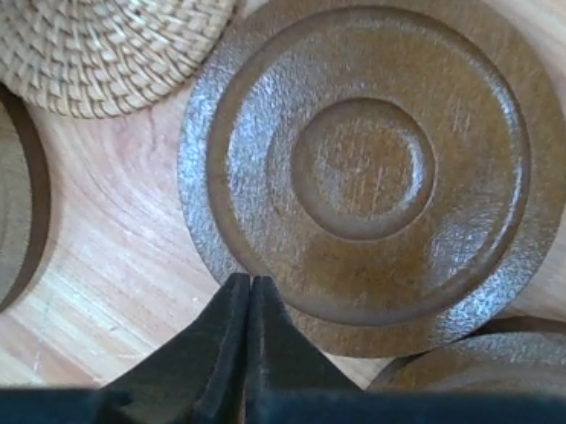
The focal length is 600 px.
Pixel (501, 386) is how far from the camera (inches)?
7in

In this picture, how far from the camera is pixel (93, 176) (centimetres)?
20cm

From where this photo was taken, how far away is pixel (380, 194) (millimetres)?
169mm

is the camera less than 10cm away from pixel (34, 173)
No

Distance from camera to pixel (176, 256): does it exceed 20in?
No

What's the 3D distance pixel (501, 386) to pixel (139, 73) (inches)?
6in

